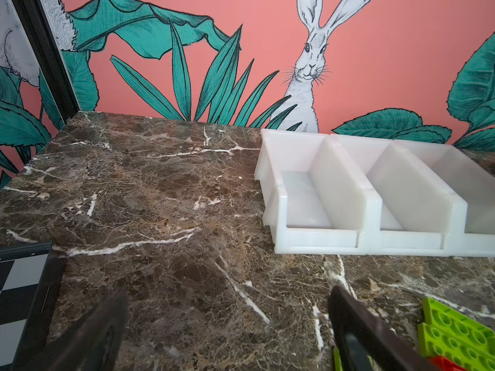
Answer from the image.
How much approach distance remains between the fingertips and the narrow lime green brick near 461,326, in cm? 7.3 cm
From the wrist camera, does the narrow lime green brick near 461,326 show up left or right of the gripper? right
